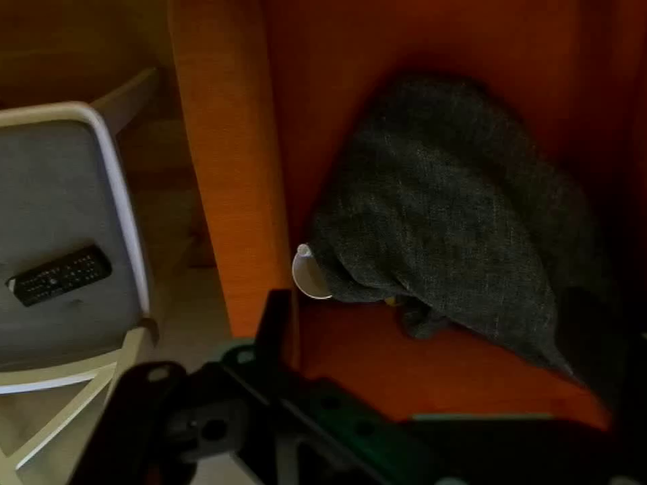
Not the pixel distance, the real one: how far is point (x=505, y=227) from point (x=211, y=327) (mm)? Digits only.

693

Not the pixel distance, the real one: how far is point (x=137, y=89) from point (x=74, y=430) (mm)? Digits only.

667

Not the pixel distance, the real one: how far is point (x=158, y=323) from point (x=592, y=23) (mm)? Digits only.

867

Camera-wise, point (x=211, y=327) or point (x=74, y=430), which is closer?

point (x=74, y=430)

the camera and point (x=219, y=49) more than 300 mm apart?

Yes.

From the camera's point of view, how much farther is point (x=158, y=323) than point (x=505, y=227) (mm)? Digits only.

304

Of point (x=592, y=23) and point (x=137, y=89), which one is farther from the camera?

point (x=137, y=89)

